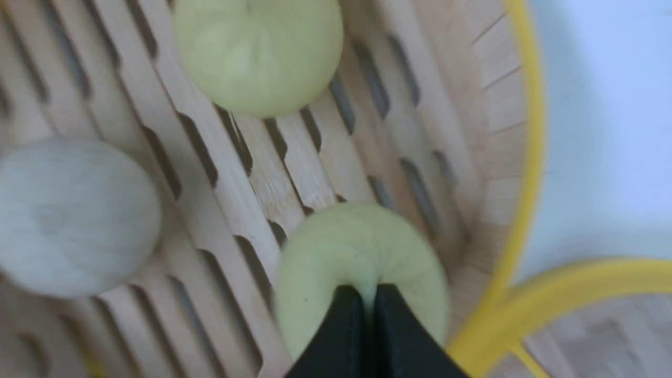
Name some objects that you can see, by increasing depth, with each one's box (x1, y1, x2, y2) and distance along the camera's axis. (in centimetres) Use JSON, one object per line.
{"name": "pale green bun", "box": [275, 204, 450, 360], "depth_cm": 12.0}
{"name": "pale green bun", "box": [174, 0, 344, 117], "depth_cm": 14.6}
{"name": "bamboo steamer basket", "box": [0, 0, 672, 378], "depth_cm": 18.4}

